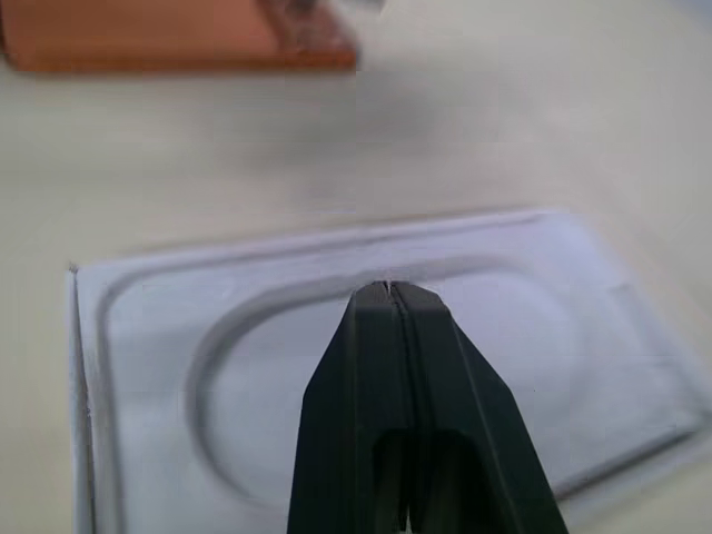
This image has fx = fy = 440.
Is the spot at pixel (416, 328) out past 150 mm from the camera?
Answer: No.
Is the spot at pixel (171, 347) nearer the camera than the spot at pixel (514, 279), or is it the reverse? Answer in a sentence.
Answer: In this photo, of the spot at pixel (171, 347) and the spot at pixel (514, 279), the one closer to the camera is the spot at pixel (171, 347).
In terms of depth, which comes first from the camera: the spot at pixel (510, 436) or the spot at pixel (591, 368)? Answer in a sentence.
Answer: Between the spot at pixel (510, 436) and the spot at pixel (591, 368), the one more in the foreground is the spot at pixel (510, 436).
How far off is the spot at pixel (327, 267) from whoever took this picture? Answer in a sentence.
Answer: From the viewpoint of this photo, the spot at pixel (327, 267) is 134 mm away.
Could you estimate how far the spot at pixel (507, 415) is from the camera? Answer in a sentence.
Answer: The spot at pixel (507, 415) has a depth from the camera of 63 mm.
Measure the straight-line distance from the spot at pixel (591, 368) to the spot at pixel (507, 415). Answer in a sentence.
Answer: The 3D distance between the spot at pixel (591, 368) and the spot at pixel (507, 415) comes to 100 mm.
